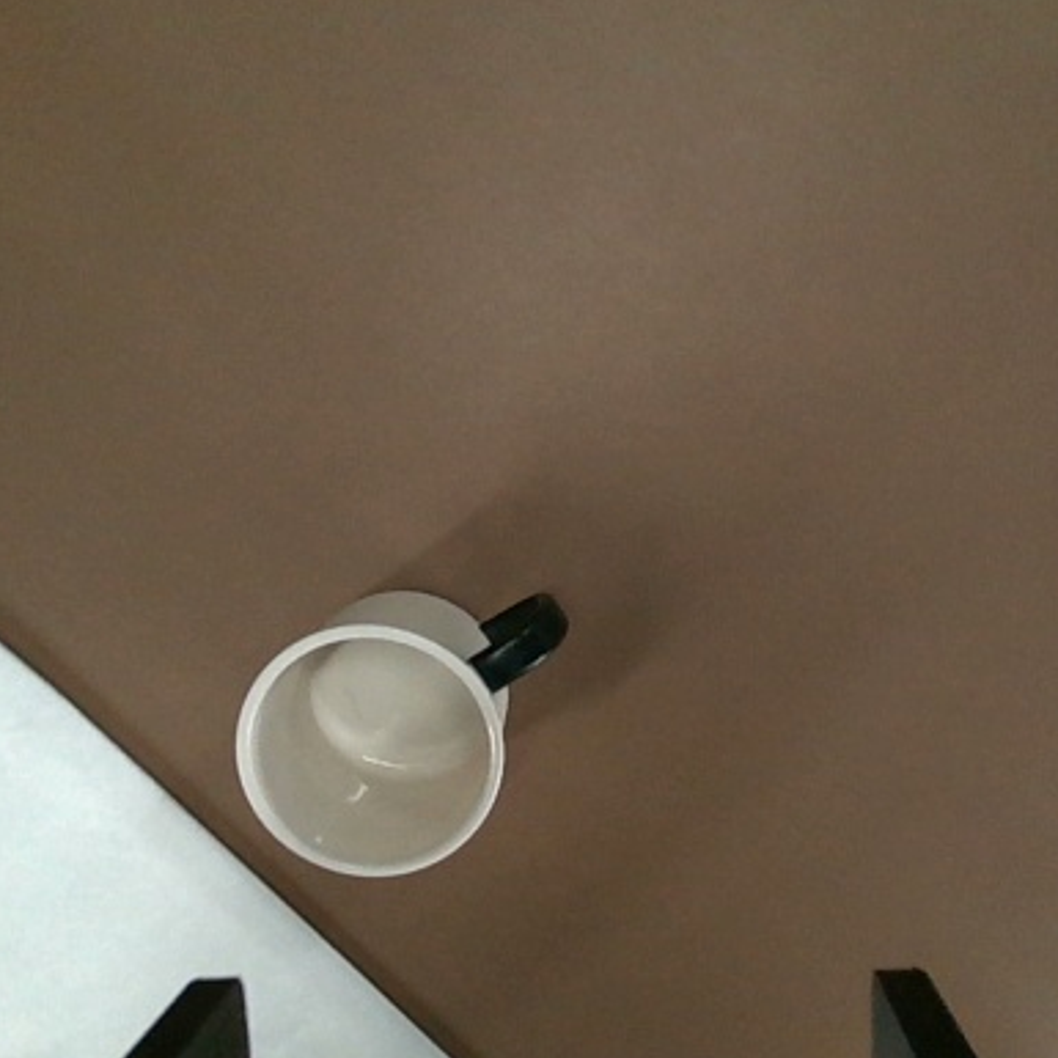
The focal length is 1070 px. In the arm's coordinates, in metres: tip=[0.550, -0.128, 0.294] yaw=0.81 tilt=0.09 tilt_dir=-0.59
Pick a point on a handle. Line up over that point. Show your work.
Handle: pixel (526, 633)
Spot straight below the gripper: (590, 602)
Error right in the image: about -0.024 m
Error up in the image: about -0.001 m
Image right, in the arm's axes = (cos(yaw), sin(yaw)) = (cos(0.81), sin(0.81)) = (0.689, 0.724)
Image up, in the arm's axes = (-sin(yaw), cos(yaw)) = (-0.724, 0.689)
Move = error right * image right + error up * image up = -0.024 * (0.689, 0.724) + (-0.001) * (-0.724, 0.689) = (-0.016, -0.018) m
Target = tip + move = (0.550, -0.128) + (-0.016, -0.018) = (0.534, -0.146) m
Distance to move = sqrt((-0.016)^2 + (-0.018)^2) = 0.024 m
Lined up before moving (within 0.02 m)? 0.024 >= 0.02, so no
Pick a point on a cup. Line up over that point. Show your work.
Cup: pixel (372, 724)
Spot straight below the gripper: (590, 602)
Error right in the image: about -0.097 m
Error up in the image: about -0.053 m
Image right, in the arm's axes = (cos(yaw), sin(yaw)) = (cos(0.81), sin(0.81)) = (0.689, 0.724)
Image up, in the arm's axes = (-sin(yaw), cos(yaw)) = (-0.724, 0.689)
Move = error right * image right + error up * image up = -0.097 * (0.689, 0.724) + (-0.053) * (-0.724, 0.689) = (-0.028, -0.107) m
Target = tip + move = (0.550, -0.128) + (-0.028, -0.107) = (0.522, -0.235) m
Distance to move = sqrt((-0.028)^2 + (-0.107)^2) = 0.111 m
Lined up before moving (within 0.02 m)? 0.111 >= 0.02, so no
